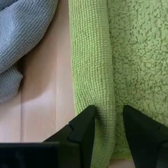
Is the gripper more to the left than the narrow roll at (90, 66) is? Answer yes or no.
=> No.
